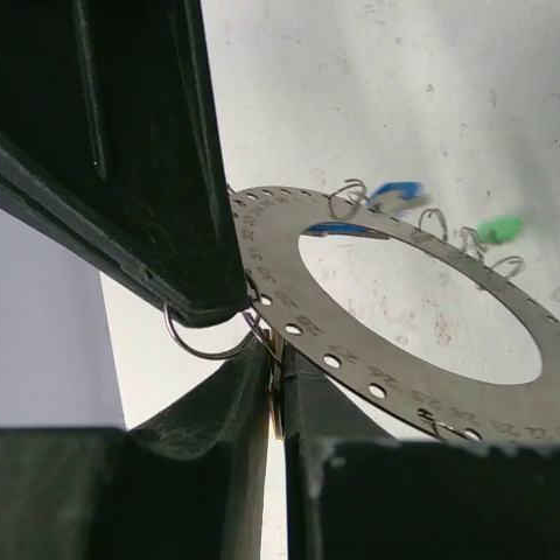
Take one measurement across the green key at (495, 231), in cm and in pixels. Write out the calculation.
Real span ~ 2.7 cm
Opposite edges: (476, 238), (521, 223)
Apparent span = sqrt((521 - 476)**2 + (238 - 223)**2) = 47 px
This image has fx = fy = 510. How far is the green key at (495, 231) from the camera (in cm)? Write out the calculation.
Distance from the camera = focal length * real span / apparent span = 510 * 2.7 / 47 = 29.3 cm
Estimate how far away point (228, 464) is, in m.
0.064
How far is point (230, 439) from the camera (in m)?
0.071
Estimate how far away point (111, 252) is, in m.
0.101
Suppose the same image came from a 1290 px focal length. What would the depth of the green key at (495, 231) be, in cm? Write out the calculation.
Distance from the camera = focal length * real span / apparent span = 1290 * 2.7 / 47 = 74.1 cm
